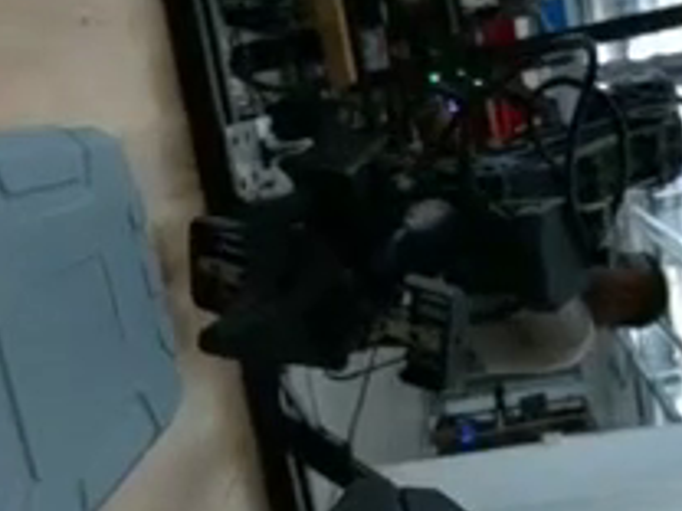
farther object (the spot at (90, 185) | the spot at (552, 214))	spot at (552, 214)
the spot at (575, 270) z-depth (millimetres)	591
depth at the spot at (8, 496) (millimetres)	254
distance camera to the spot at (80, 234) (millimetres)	342
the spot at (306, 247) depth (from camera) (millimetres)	585
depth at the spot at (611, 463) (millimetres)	3943
